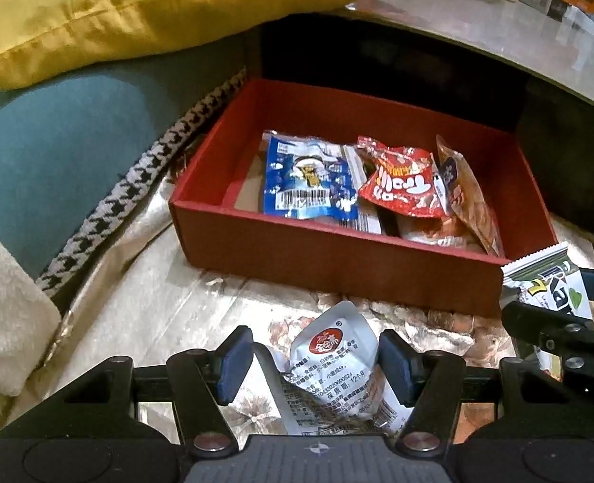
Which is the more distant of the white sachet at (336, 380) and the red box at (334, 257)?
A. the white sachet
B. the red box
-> B
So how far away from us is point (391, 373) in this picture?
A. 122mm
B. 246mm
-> A
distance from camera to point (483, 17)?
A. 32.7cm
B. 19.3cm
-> A
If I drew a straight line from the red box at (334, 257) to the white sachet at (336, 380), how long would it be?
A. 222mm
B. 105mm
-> B
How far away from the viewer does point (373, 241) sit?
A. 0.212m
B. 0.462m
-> A
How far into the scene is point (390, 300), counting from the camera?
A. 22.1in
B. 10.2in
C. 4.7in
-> B
